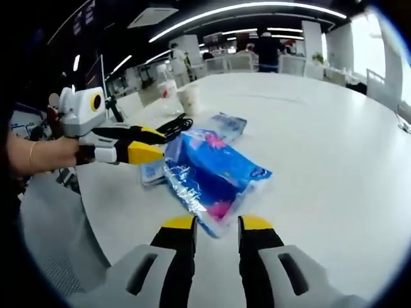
Query: Is the paper cup @ (190, 100) less than 50 centimeters away from where the picture was taken?
Result: Yep.
Query: Need to know the nearer one: the flat white-and-blue bag @ (226, 124) or the shiny blue snack pack @ (215, 170).
Result: shiny blue snack pack
Query: Estimate the distance between the camera and the white table @ (321, 128). I need it in centimeters. No need to be exact.
Result: 23
